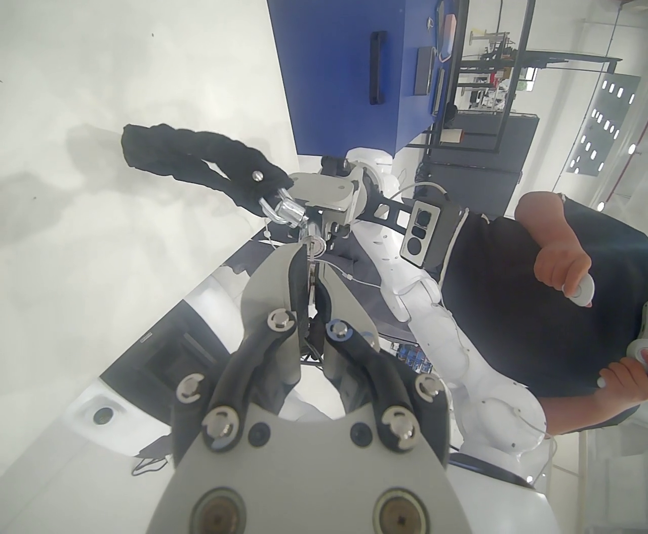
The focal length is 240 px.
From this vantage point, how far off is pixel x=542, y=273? Around 18.0 inches.
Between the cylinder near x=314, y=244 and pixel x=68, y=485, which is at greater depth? Pixel x=68, y=485.
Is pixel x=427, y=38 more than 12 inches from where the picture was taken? Yes.
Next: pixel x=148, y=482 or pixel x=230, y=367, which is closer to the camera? Pixel x=230, y=367.
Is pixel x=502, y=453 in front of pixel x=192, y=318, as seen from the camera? Yes.
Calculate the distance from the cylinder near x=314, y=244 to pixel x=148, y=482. Around 79.2 inches.
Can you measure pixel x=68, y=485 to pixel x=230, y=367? Around 66.9 inches.
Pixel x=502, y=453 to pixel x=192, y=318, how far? Around 34.9 inches.
